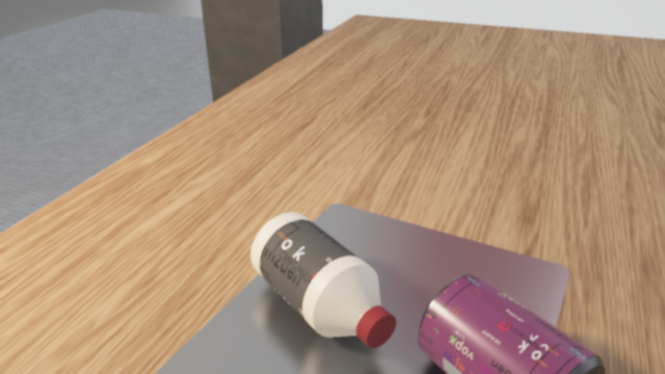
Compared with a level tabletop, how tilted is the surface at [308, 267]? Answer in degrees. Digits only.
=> 35
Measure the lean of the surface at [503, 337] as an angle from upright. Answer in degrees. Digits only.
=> 63
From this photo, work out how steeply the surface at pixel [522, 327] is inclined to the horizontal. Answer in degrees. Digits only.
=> 5
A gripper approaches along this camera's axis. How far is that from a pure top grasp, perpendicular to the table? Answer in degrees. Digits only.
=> 60
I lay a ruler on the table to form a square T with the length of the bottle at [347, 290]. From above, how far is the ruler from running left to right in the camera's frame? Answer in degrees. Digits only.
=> 37
